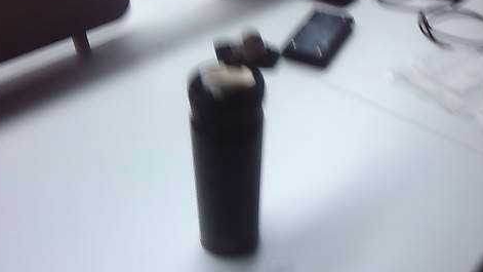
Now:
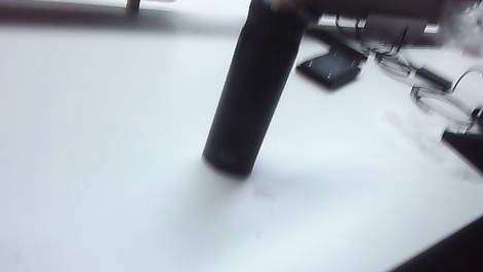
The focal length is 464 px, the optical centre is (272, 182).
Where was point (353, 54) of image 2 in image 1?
[340, 0]
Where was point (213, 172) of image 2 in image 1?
[217, 261]
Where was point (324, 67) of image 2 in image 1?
[311, 43]
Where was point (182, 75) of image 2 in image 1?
[156, 126]
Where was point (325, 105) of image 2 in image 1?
[322, 91]
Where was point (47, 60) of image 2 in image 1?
[8, 175]
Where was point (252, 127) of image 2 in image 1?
[242, 211]
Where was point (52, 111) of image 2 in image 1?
[28, 250]
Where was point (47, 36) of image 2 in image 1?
[2, 138]
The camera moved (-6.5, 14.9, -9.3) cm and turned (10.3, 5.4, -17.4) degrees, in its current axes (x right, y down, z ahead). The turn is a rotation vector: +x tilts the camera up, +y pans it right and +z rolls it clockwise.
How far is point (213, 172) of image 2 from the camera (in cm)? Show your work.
In image 1: (217, 261)
Lens distortion: small
Without the rotation = (217, 261) rotated by (-10.3, -5.4, 17.4) degrees = (133, 323)
Shift in y = 323 - 172 = 151 px
Pixels from centre = 323 - 182 = 141 px
Depth = (focal length · move down - pixels from centre · move ahead) / shift = (464 · 14.9 - 141 · (-9.3)) / 151 = (6913.6 - (-1311.3)) / 151 = 8224.9 / 151 = 54.5 cm
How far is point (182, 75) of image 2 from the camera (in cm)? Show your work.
In image 1: (156, 126)
Lens distortion: small
Without the rotation = (156, 126) rotated by (-10.3, -5.4, 17.4) degrees = (121, 169)
Shift in y = 169 - 75 = 94 px
Pixels from centre = 169 - 182 = -13 px
Depth = (focal length · move down - pixels from centre · move ahead) / shift = (464 · 14.9 - (-13) · (-9.3)) / 94 = (6913.6 - 120.9) / 94 = 6792.7 / 94 = 72.3 cm
